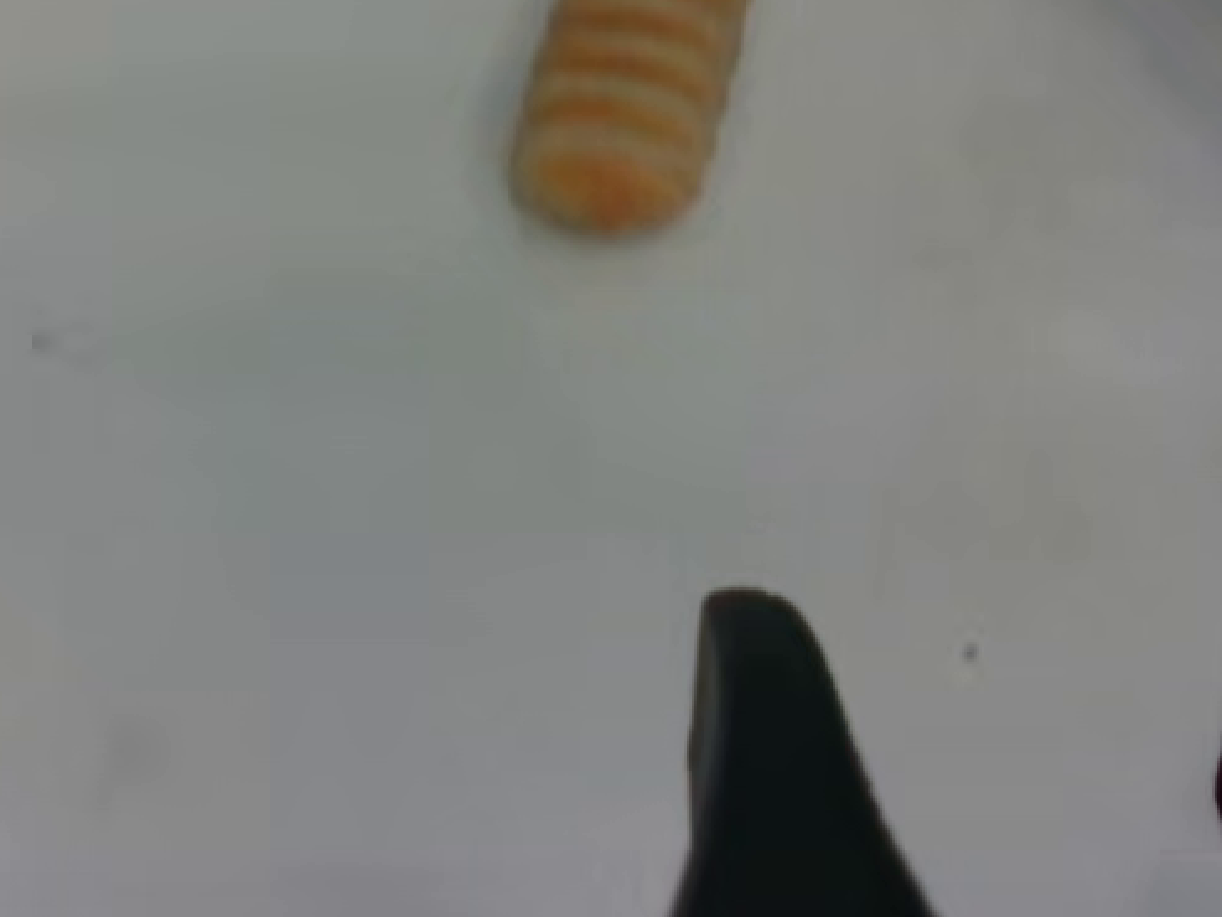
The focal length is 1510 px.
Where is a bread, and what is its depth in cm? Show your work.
Position in the image: (638, 45)
Edges: (547, 23), (734, 71)
Size in pixels = √((734 − 547)² + (71 − 23)²) = 193 px
Actual size ≈ 6.4 cm
Distance from the camera = focal length × actual size / size in pixels = 1510 × 6.4 / 193 = 50.1 cm
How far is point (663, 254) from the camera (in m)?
0.504
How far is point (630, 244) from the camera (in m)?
0.505
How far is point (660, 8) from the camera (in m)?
0.496
